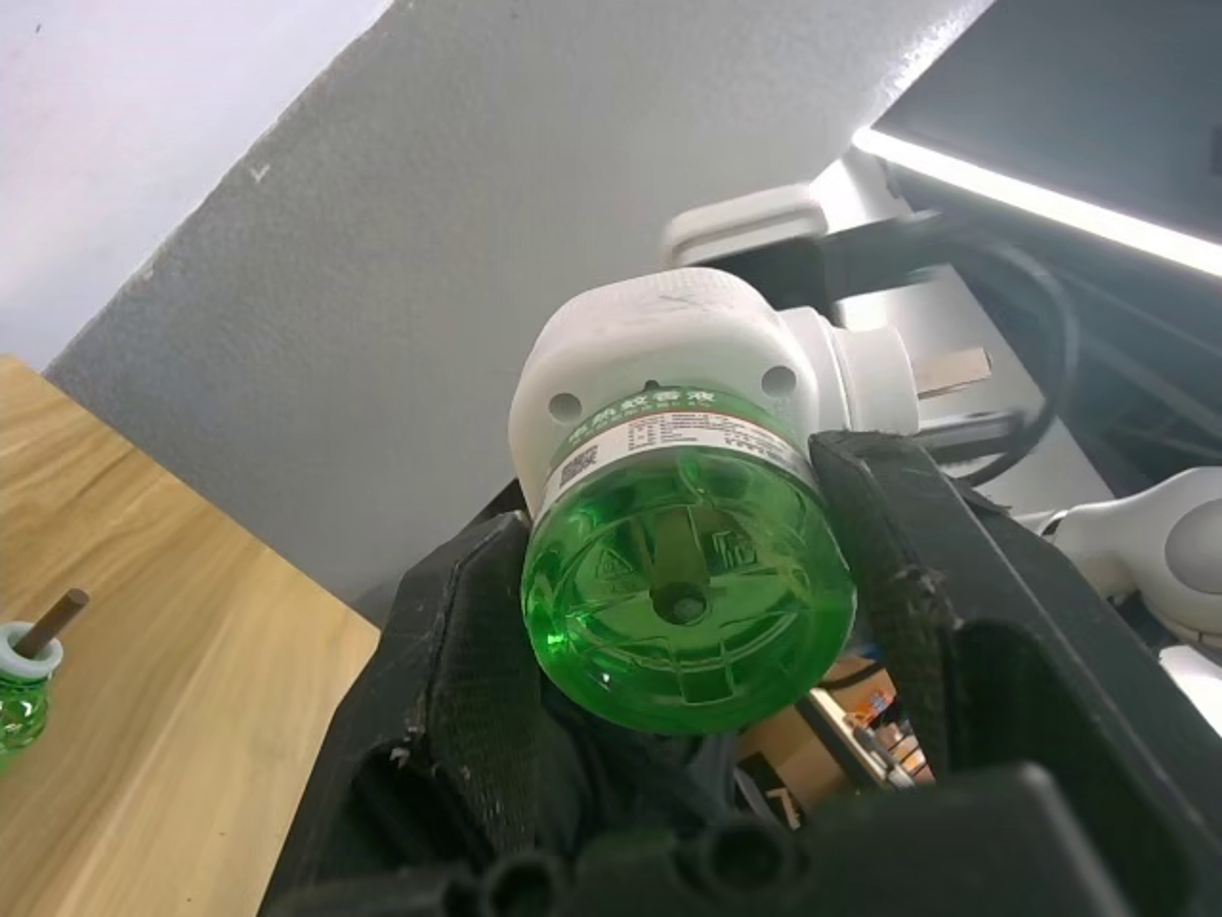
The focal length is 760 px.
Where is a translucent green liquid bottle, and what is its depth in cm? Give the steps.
Location: (690, 593)
Endpoints: (614, 405), (735, 727)
Size in the image = sqrt((735 - 614)**2 + (727 - 405)**2) = 344 px
Real size ~ 4.8 cm
Depth = focal length * real size / size in the image = 760 * 4.8 / 344 = 10.6 cm
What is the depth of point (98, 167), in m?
0.500
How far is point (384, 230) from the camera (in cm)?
67.6
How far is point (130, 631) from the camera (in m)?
0.353
